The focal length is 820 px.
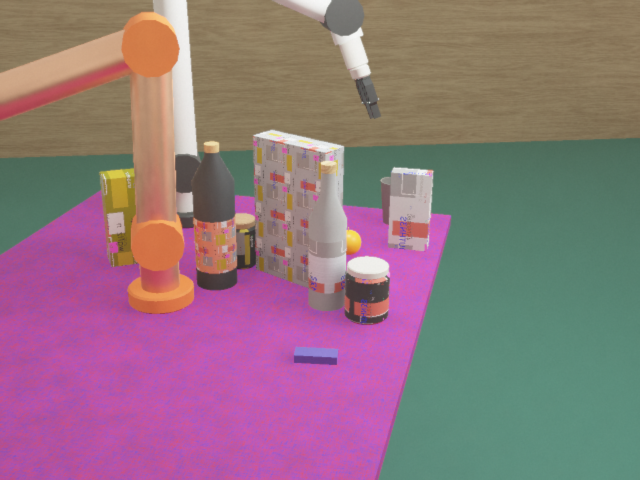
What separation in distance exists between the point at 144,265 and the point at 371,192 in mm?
3054

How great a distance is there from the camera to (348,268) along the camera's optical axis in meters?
1.590

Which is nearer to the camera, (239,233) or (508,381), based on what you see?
(239,233)

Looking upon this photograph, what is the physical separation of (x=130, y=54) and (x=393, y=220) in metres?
0.763

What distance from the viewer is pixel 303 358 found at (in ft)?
4.818

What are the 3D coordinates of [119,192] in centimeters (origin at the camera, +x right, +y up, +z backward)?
(-44.0, 10.4, -179.6)

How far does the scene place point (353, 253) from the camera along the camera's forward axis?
6.282 ft

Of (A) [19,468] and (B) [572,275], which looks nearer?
(A) [19,468]

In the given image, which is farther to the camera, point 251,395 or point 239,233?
point 239,233

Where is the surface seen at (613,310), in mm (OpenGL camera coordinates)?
(1171, -281, -3265)

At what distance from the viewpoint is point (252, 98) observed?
5215 mm

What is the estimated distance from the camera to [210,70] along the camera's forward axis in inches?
201.19

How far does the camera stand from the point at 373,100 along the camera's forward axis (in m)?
2.095

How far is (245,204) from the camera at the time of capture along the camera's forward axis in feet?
7.371

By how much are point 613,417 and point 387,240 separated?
1.099 m

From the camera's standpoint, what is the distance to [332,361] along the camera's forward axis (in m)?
1.466

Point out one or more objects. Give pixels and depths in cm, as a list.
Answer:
- block (316, 355): 146.8 cm

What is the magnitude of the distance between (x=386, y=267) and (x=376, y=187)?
3096 mm
